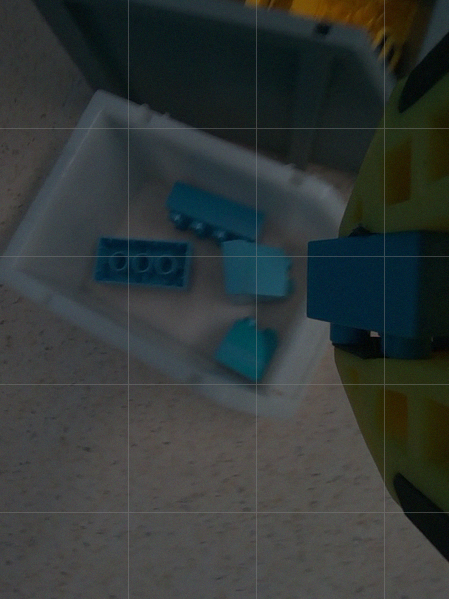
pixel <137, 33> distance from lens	7.4 in
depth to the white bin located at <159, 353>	7.1 in
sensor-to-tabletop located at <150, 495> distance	9.6 in
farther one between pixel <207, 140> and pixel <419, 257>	pixel <207, 140>
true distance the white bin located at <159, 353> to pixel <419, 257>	5.4 in
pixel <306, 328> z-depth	8.1 in
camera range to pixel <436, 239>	2.5 in
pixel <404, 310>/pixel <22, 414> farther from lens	pixel <22, 414>
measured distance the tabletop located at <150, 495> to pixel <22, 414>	4.3 in
